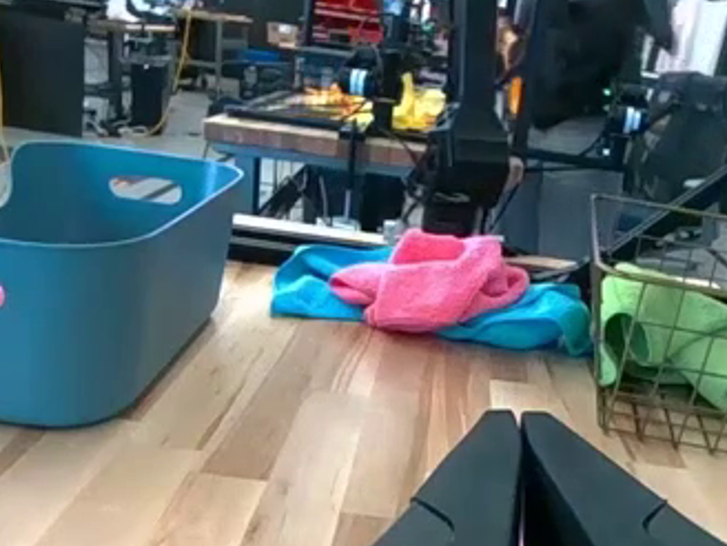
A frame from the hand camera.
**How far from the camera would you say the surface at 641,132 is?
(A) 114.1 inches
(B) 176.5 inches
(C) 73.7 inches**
C

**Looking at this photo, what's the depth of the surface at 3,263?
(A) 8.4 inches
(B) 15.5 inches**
B

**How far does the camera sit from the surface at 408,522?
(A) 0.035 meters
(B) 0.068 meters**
B

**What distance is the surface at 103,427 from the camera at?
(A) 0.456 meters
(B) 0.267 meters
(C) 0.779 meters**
A

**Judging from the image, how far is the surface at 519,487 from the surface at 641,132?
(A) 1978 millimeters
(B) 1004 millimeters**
A

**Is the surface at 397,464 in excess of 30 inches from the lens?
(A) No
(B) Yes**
A

